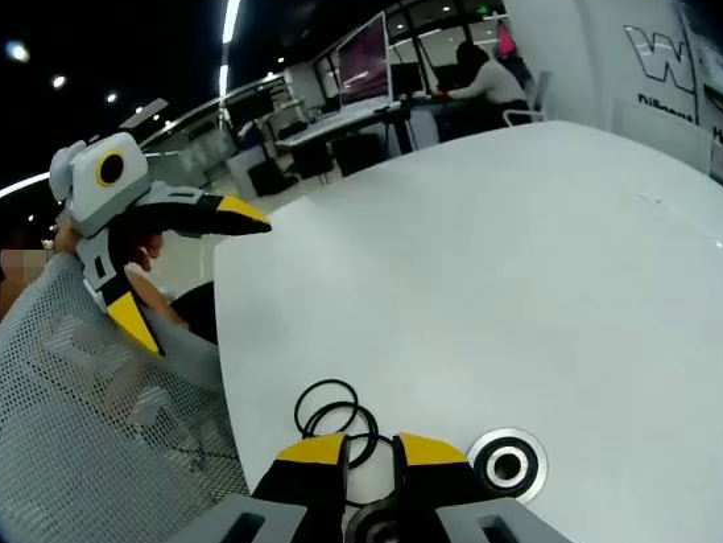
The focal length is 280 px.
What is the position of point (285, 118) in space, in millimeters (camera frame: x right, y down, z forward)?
(-1188, -2407, 3780)

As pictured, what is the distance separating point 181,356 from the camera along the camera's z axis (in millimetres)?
206

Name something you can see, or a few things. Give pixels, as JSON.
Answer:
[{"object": "dark wheel", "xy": [371, 539]}]

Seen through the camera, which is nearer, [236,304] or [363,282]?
[363,282]

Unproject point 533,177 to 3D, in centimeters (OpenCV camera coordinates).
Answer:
(25.9, -14.9, 35.0)

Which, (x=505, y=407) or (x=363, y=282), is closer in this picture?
(x=505, y=407)

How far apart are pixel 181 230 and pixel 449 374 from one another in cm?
23.9

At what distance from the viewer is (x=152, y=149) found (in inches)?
153.33

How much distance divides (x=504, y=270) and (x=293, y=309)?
189 millimetres

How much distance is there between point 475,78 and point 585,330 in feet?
6.871

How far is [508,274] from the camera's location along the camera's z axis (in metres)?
0.208

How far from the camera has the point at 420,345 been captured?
180 mm

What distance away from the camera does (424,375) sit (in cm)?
16.0

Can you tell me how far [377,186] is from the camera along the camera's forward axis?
0.440 m

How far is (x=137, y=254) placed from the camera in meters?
0.221

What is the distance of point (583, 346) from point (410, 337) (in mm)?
123

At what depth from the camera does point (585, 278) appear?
17.8 cm

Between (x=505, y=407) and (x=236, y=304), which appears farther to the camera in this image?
(x=236, y=304)
